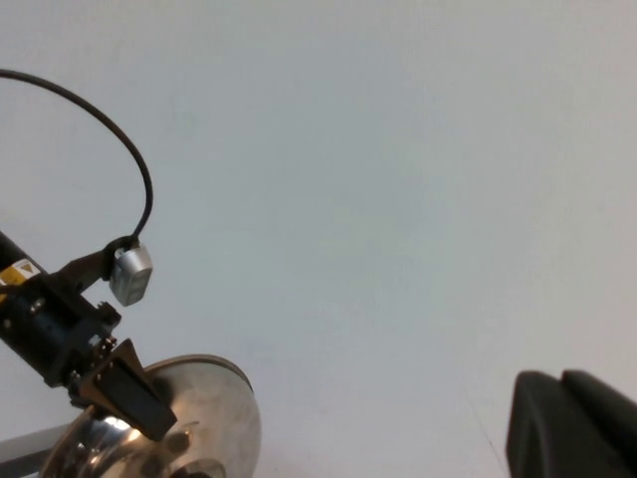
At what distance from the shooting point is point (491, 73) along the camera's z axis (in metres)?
0.56

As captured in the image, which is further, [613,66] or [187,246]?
[187,246]

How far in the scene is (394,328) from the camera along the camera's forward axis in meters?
0.65

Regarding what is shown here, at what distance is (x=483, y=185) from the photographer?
1.910ft

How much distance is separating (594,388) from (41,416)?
0.86 m

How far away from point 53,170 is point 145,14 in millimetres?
260

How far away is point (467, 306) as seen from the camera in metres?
0.61

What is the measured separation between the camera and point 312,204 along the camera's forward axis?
672 mm

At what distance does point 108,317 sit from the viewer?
416mm

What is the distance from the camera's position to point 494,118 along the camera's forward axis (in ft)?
1.87

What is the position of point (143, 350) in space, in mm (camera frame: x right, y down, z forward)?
(-233, 132, 818)

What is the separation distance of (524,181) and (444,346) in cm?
18.2

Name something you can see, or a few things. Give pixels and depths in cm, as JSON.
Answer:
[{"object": "lid", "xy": [214, 419], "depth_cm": 45.8}]

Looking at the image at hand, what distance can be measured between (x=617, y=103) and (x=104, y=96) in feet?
1.94

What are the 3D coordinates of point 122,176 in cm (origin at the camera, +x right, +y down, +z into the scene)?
(-25.3, -9.9, 79.1)

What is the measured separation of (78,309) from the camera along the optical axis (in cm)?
39.9
